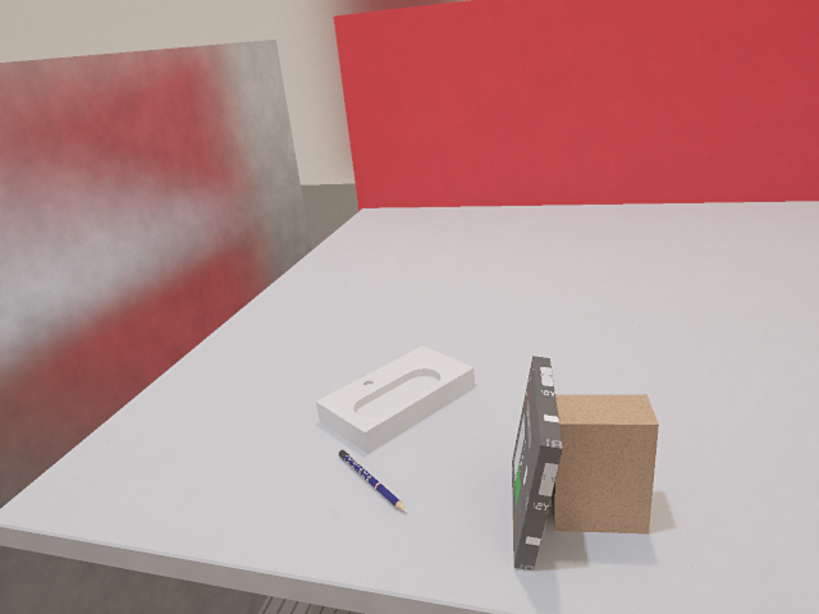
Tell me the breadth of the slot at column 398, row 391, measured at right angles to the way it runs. 4.3 centimetres
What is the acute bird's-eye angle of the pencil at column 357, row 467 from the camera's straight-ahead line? 34 deg
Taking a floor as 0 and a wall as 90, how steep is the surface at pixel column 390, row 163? 90 deg
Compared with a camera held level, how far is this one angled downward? 24 deg
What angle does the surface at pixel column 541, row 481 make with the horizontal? 90 deg
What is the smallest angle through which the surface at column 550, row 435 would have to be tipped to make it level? 10 deg
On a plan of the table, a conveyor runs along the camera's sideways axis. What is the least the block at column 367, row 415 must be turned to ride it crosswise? 50 deg
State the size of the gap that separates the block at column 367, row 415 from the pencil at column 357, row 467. 1.6 centimetres
